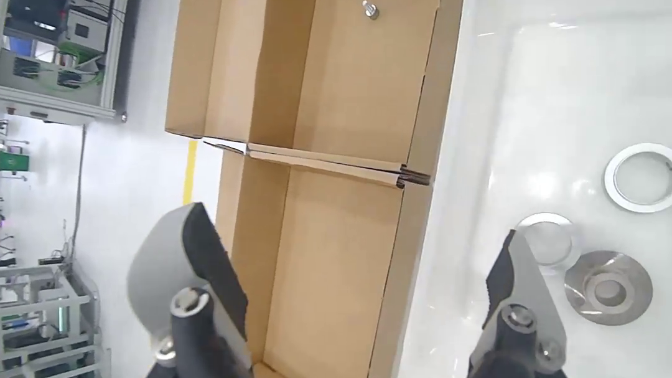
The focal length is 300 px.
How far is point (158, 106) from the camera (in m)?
2.129
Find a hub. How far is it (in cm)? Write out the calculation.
Location: (610, 289)
Opposite edges: (608, 250), (608, 325)
Apparent size = 325 − 250 = 75 px
True size ≈ 5.5 cm
Depth = focal length × true size ÷ apparent size = 300 × 5.5 ÷ 75 = 22.0 cm
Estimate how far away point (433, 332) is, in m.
0.301
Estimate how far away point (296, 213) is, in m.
0.403
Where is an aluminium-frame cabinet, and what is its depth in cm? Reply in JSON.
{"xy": [56, 12], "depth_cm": 224.8}
